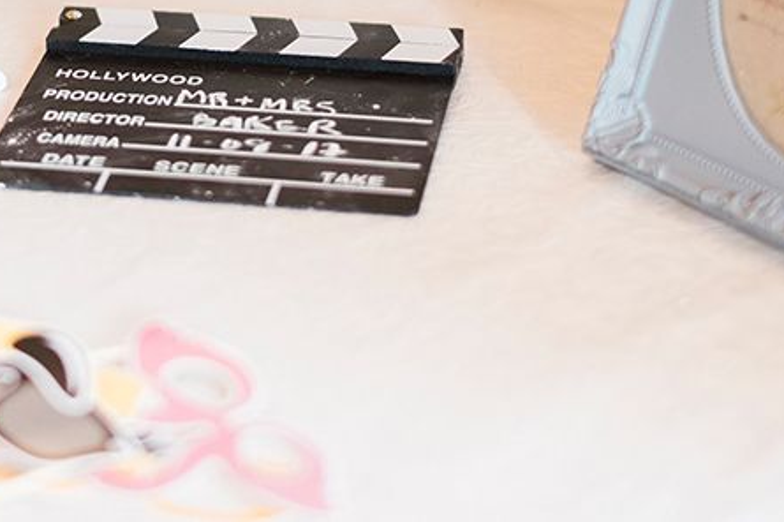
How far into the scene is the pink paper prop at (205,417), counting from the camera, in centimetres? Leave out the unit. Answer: 120.1
